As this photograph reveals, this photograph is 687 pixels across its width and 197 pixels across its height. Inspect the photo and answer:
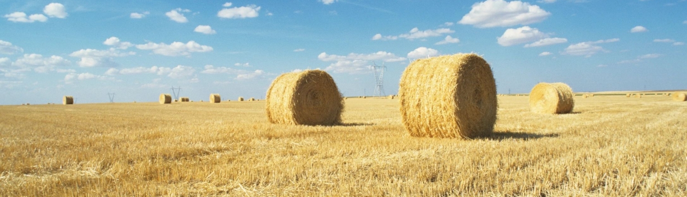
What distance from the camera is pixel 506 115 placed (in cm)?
1486

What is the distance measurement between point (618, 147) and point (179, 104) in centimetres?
3254

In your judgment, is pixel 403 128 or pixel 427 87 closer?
pixel 427 87

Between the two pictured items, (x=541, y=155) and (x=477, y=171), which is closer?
(x=477, y=171)

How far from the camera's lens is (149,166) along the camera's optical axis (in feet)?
15.9

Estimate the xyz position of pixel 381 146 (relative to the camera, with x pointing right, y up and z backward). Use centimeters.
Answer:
(59, -74, -646)

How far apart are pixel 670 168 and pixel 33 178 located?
6993mm

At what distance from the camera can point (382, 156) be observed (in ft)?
18.6

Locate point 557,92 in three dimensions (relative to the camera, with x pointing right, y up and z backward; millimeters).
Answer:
(8220, 220, -16031)

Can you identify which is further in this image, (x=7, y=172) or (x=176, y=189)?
(x=7, y=172)

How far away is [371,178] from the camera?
417 centimetres

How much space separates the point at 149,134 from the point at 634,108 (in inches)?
786

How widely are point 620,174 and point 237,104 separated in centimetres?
2884

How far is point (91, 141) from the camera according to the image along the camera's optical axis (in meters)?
7.36

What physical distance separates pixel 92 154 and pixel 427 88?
5605mm

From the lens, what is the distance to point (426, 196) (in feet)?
11.8

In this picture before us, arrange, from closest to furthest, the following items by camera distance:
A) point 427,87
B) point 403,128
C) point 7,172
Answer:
point 7,172, point 427,87, point 403,128

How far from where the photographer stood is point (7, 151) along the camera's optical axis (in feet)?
20.5

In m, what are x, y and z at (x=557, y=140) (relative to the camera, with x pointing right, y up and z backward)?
(3.63, -0.71, -7.09)

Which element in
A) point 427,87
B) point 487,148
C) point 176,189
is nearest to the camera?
point 176,189

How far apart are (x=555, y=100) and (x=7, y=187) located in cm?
1657

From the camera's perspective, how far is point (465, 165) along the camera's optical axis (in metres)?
4.72

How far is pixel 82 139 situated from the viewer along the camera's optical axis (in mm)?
7695
